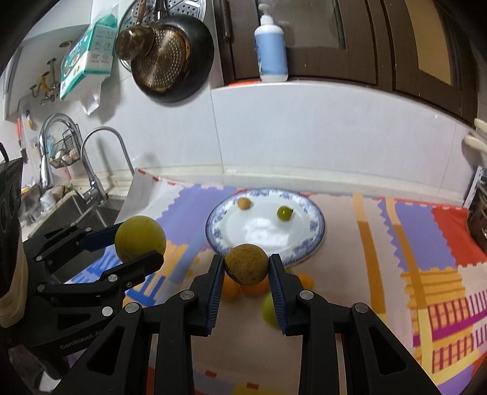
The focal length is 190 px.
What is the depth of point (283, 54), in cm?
26.8
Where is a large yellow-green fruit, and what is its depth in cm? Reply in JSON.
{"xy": [139, 235], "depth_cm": 13.3}
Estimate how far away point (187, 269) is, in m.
0.28
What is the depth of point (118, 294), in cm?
8.6
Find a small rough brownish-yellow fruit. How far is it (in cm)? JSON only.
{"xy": [246, 262], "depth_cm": 10.5}
